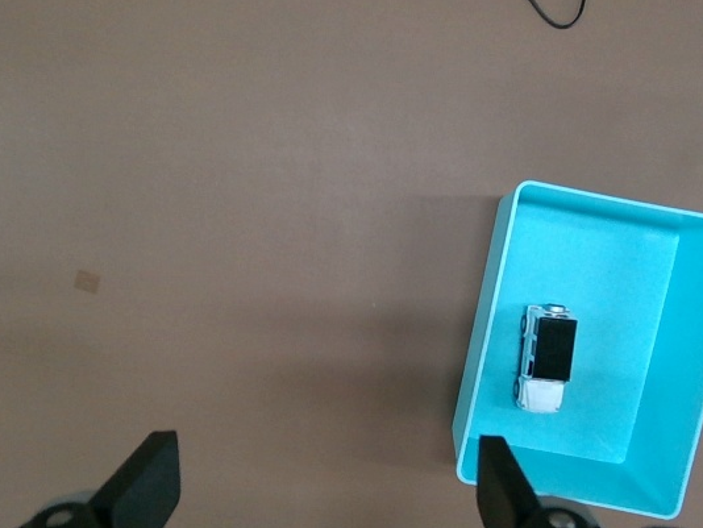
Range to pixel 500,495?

Pixel 500,495 sits about 12.0cm away.

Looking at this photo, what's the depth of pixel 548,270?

It's roughly 59.1cm from the lens.

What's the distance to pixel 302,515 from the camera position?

Somewhere near 63.6cm.

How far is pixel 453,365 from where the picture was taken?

Depth: 61.1cm.

